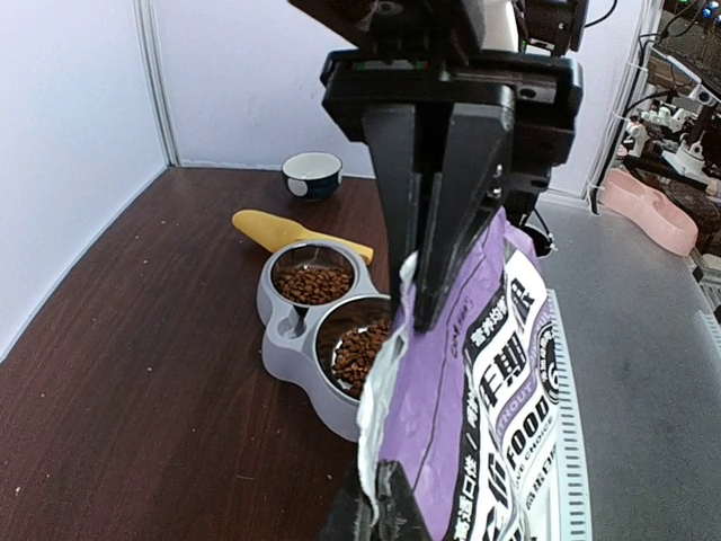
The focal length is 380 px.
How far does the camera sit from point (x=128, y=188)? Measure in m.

0.716 metres from the camera.

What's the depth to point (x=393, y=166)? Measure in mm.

I'd estimate 127 millimetres.

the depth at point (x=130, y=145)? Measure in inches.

The camera is 27.2 inches from point (x=130, y=145).

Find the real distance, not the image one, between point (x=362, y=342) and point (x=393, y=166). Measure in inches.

12.6 inches

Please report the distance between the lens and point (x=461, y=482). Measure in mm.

Somewhere near 122 millimetres.

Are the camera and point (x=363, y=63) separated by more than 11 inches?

No

